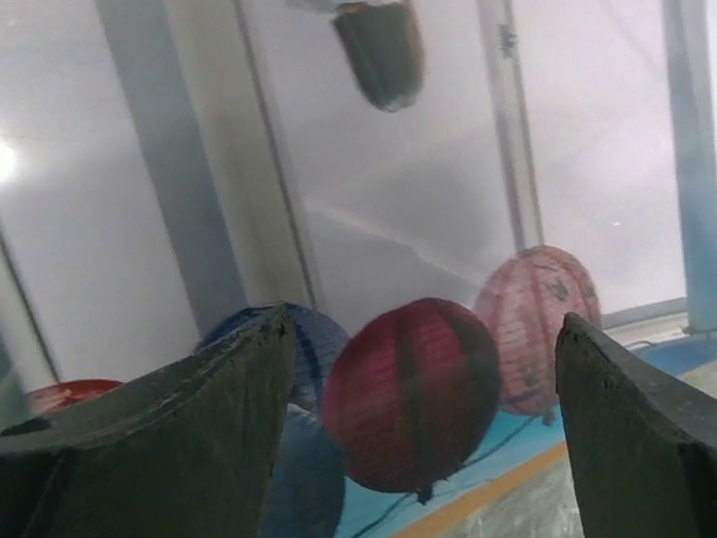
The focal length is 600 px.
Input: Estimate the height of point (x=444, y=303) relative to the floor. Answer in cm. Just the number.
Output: 0.0
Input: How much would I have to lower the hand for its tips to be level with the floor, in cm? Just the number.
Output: 2.6
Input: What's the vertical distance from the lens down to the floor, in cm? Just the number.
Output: 15.2
